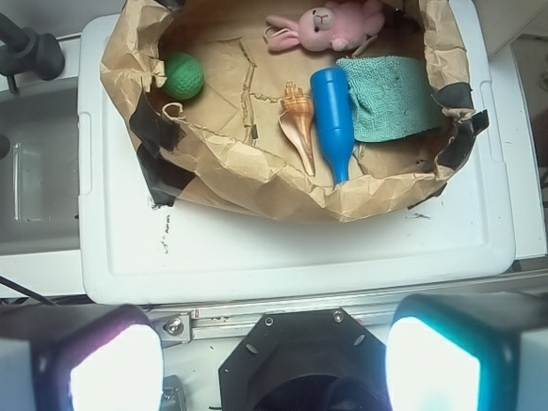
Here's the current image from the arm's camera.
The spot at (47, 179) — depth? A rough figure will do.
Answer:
12 inches.
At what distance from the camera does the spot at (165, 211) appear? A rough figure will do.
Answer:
12 inches.
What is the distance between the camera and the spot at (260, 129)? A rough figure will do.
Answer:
12 inches.
